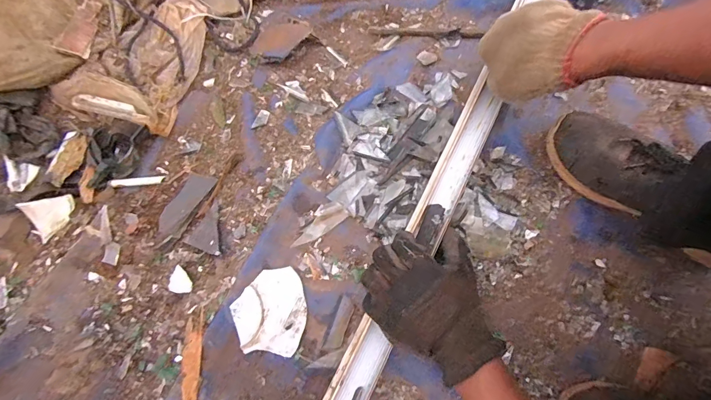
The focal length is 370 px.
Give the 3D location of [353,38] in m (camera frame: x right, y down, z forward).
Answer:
(-0.002, -0.237, 0.547)

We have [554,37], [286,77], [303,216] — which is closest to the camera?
[554,37]

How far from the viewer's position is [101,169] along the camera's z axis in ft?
1.475

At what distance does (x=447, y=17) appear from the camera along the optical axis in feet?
1.811

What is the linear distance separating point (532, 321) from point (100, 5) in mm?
705

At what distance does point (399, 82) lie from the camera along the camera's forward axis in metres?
0.517

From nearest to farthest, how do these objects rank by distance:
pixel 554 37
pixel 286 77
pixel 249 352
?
pixel 554 37 < pixel 249 352 < pixel 286 77

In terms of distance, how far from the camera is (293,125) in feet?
1.619

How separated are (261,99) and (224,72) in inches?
2.90

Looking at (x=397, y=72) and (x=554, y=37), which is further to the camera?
(x=397, y=72)

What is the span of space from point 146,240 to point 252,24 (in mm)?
334

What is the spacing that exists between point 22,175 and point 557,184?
2.235 feet

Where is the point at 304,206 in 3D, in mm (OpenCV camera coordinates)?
(-64, 8, 466)

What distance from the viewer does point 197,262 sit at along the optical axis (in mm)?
454

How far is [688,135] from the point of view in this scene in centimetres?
50.1

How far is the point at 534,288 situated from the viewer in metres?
0.434

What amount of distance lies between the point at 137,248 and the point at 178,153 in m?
0.132

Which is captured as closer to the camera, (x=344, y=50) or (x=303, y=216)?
(x=303, y=216)

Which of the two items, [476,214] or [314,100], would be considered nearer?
[476,214]

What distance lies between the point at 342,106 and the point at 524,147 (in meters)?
0.247

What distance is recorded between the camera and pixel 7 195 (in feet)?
1.525

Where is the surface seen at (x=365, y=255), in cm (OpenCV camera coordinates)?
(1.2, 6.7, 45.0)

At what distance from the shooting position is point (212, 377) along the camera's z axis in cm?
41.8
